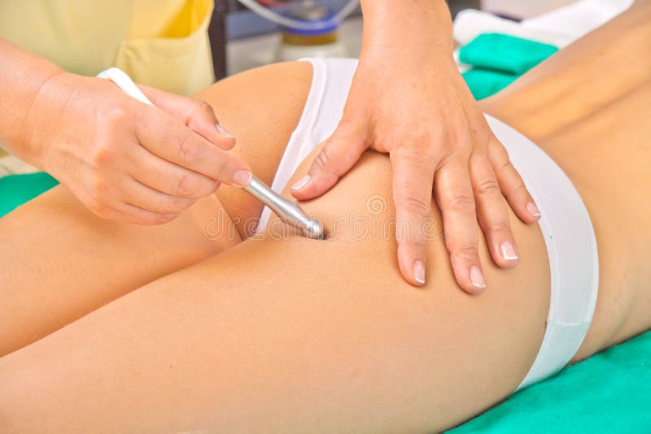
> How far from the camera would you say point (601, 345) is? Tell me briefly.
Approximately 82.6 cm.
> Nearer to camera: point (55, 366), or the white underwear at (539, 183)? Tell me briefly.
Point (55, 366) is closer.
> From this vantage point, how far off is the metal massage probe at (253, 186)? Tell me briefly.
Close to 73.0 cm.
